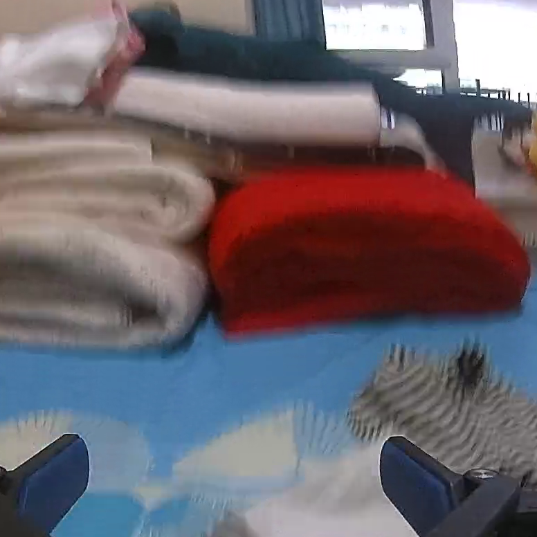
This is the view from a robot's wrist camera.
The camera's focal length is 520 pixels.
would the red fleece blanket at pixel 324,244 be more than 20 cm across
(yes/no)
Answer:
Yes.
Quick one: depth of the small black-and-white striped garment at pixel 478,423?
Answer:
51.9 cm.
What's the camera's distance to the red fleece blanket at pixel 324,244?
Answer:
76.8 cm.
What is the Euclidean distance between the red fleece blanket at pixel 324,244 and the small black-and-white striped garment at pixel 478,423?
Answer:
36.3 cm.
